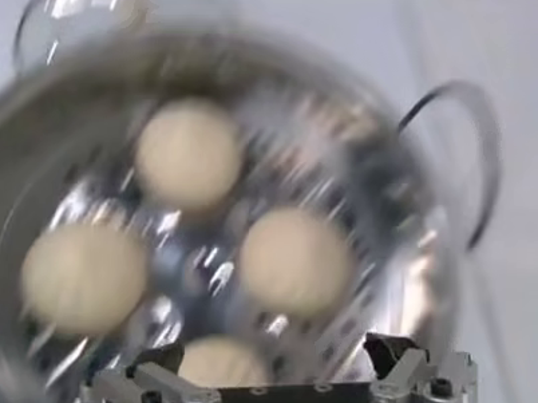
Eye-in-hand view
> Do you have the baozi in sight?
Yes
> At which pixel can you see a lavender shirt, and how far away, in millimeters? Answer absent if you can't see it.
absent
